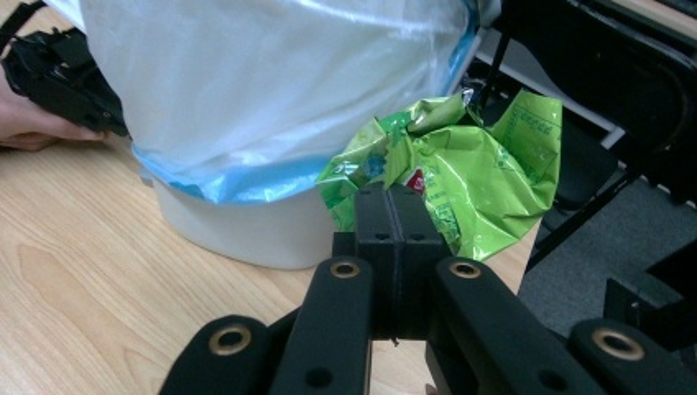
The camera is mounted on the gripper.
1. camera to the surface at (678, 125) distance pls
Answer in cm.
Around 63.7 centimeters.
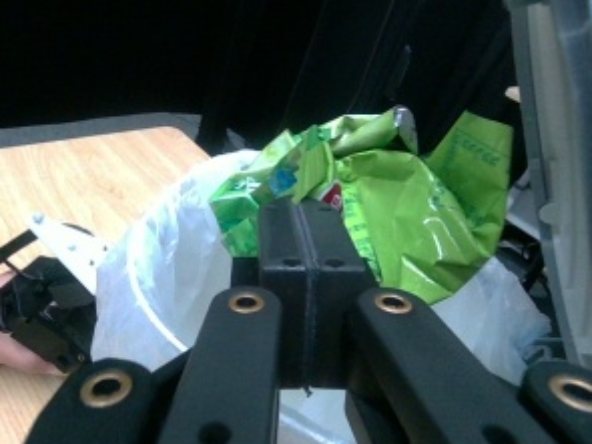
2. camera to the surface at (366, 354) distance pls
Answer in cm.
Around 7.0 centimeters.
